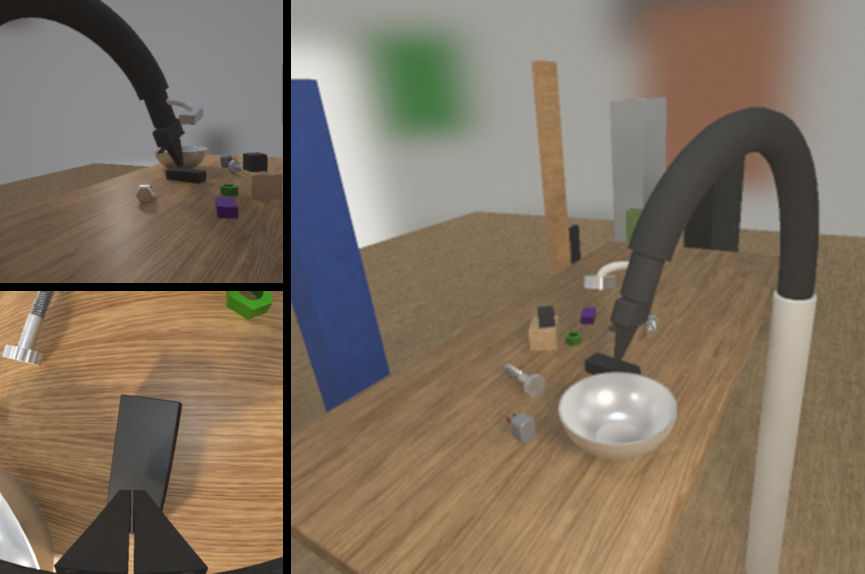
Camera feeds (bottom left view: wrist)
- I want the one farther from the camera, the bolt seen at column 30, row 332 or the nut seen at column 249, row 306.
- the bolt
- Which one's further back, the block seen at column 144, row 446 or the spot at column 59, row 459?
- the spot at column 59, row 459
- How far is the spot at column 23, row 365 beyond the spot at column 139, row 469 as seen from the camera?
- 50 mm
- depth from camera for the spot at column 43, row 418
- 175 mm
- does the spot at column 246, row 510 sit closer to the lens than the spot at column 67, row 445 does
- yep
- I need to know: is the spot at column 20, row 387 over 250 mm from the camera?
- nope
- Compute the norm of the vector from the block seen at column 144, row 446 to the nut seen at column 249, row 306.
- 120 mm
